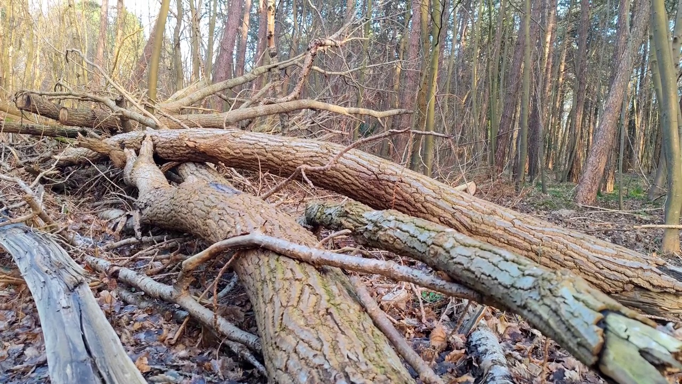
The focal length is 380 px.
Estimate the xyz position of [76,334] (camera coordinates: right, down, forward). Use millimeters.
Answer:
(-1383, 746, 2012)

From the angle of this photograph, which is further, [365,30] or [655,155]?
[655,155]

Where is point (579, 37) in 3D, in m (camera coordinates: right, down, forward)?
(8.13, -5.28, 13.09)

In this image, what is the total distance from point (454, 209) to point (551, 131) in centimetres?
1695

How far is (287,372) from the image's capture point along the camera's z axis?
1.67 m

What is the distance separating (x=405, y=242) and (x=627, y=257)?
1.67 metres

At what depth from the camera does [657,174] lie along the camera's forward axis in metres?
9.30

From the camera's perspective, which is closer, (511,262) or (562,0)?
(511,262)

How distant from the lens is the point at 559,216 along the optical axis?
6.56 metres

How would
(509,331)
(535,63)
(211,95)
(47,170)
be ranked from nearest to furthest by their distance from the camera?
(509,331) → (47,170) → (211,95) → (535,63)

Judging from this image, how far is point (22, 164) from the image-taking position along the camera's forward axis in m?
5.04

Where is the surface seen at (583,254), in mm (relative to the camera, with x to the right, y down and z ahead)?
(1763, 456, 2797)

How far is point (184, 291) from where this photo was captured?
2.59 meters

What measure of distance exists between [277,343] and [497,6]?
56.2ft

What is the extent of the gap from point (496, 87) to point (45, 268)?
42.2 ft

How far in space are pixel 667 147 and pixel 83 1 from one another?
1230 centimetres

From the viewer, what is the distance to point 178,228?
3.48 m

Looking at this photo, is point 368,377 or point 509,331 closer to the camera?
point 368,377

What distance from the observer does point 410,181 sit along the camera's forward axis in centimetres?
362

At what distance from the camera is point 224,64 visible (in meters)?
9.70

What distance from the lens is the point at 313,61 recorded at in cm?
603

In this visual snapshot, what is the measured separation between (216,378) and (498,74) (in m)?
15.9

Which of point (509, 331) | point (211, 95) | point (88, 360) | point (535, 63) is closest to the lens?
point (88, 360)
